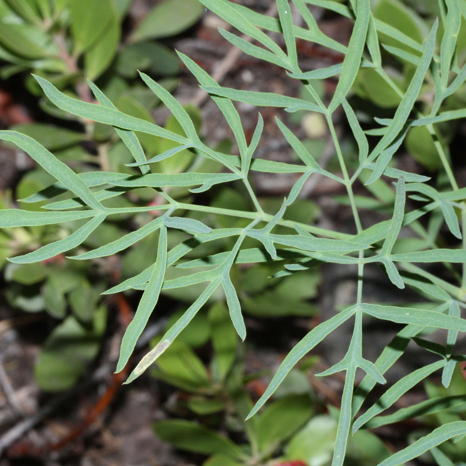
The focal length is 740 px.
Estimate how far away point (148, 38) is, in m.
0.49
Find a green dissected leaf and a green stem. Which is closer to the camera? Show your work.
Green dissected leaf: at (405, 100), depth: about 28.4 cm
Green stem: at (430, 131), depth: about 31.3 cm
Compare the depths: 28.4 < 31.3
Closer: green dissected leaf
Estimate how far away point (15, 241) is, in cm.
44.6
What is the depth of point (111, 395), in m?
0.50
